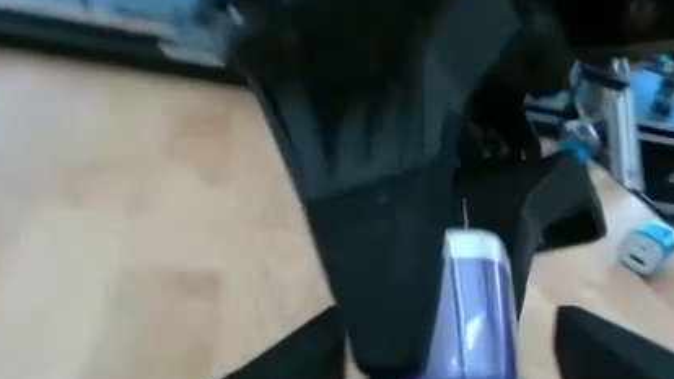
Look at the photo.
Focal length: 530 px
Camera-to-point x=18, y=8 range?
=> 0.530 m
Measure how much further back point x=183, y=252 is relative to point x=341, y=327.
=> 0.189 m
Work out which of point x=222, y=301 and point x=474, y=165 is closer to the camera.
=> Point x=474, y=165
